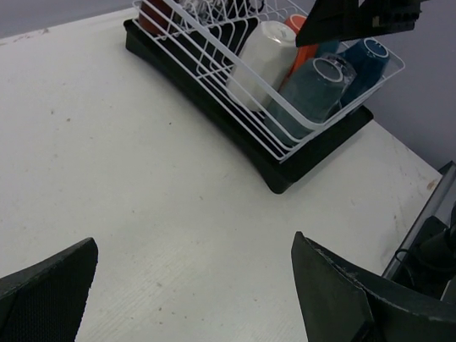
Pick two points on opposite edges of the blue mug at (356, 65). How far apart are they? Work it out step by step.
Actual size ≈ 7.4 cm
Endpoints: (346, 50), (371, 86)
Size in the image = √((371 − 346)² + (86 − 50)²) = 44 px
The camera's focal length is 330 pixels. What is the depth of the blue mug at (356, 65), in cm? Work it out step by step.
Depth = focal length × actual size ÷ size in the image = 330 × 7.4 ÷ 44 = 55.5 cm
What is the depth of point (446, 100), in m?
0.65
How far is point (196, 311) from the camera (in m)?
0.40
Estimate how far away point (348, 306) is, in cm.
9.8
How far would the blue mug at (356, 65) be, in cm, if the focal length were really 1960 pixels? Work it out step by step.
Depth = focal length × actual size ÷ size in the image = 1960 × 7.4 ÷ 44 = 329.6 cm
